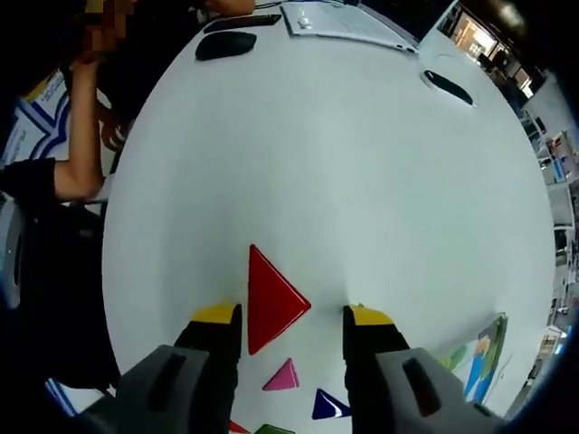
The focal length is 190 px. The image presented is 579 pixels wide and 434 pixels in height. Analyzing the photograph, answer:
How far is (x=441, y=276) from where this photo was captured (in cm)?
12.4

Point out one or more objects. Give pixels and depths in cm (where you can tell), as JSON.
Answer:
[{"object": "laptop", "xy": [348, 23]}, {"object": "dark blue triangle", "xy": [327, 405]}, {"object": "pattern sheet", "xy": [475, 366]}, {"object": "pink triangle", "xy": [282, 375], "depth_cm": 10.7}, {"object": "white table", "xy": [344, 181], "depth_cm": 14.3}, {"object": "large red triangle", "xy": [271, 298], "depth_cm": 12.2}]

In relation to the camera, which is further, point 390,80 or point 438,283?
point 390,80

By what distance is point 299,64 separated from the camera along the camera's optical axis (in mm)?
184

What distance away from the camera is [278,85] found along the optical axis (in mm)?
171

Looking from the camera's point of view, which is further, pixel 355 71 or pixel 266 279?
pixel 355 71

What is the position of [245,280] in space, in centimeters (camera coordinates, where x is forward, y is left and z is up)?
(12.6, 3.2, -4.4)

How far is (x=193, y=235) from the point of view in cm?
13.3

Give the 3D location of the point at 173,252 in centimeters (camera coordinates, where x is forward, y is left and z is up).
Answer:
(12.9, 9.4, -2.8)

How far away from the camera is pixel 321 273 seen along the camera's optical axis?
127mm

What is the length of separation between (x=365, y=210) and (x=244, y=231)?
0.091 m

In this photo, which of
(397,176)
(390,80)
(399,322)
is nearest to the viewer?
(399,322)

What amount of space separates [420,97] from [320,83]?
0.144m

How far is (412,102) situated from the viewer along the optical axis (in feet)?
0.564

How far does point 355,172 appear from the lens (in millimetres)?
145

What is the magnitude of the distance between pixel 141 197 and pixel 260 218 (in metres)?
0.122

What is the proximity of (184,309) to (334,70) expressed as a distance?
11.68 inches

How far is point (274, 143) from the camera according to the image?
0.497 feet
